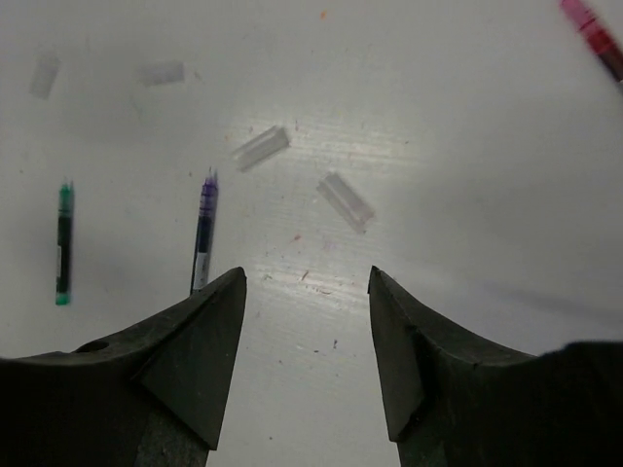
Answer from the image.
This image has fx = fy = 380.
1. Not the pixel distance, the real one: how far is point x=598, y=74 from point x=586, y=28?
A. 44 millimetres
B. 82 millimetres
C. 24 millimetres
C. 24 millimetres
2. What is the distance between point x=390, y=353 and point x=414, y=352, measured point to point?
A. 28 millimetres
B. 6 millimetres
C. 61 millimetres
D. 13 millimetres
A. 28 millimetres
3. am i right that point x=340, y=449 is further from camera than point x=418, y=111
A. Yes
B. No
A. Yes
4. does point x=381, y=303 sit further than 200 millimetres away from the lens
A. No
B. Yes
A. No
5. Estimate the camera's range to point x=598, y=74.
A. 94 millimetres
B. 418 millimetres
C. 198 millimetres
C. 198 millimetres
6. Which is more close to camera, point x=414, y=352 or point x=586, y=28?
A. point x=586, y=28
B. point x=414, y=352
B. point x=414, y=352
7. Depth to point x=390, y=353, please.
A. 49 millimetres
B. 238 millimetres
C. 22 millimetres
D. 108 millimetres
D. 108 millimetres
